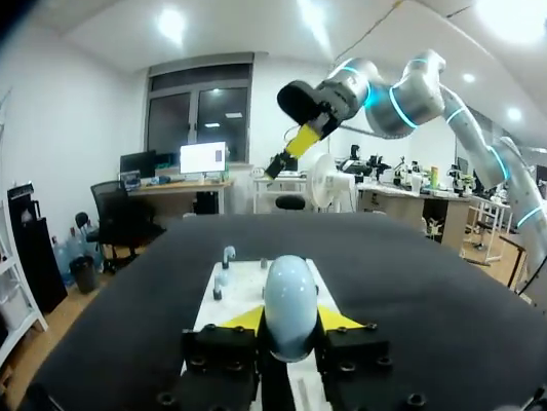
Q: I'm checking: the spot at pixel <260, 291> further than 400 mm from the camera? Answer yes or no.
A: no
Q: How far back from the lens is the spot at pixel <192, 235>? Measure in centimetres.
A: 48.5 cm
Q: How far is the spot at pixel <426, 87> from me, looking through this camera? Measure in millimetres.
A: 276 mm
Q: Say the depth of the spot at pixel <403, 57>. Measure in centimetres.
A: 188.1 cm
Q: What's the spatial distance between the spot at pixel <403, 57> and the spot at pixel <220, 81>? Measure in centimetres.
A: 244.8 cm
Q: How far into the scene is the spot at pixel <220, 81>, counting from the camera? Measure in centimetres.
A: 258.6 cm
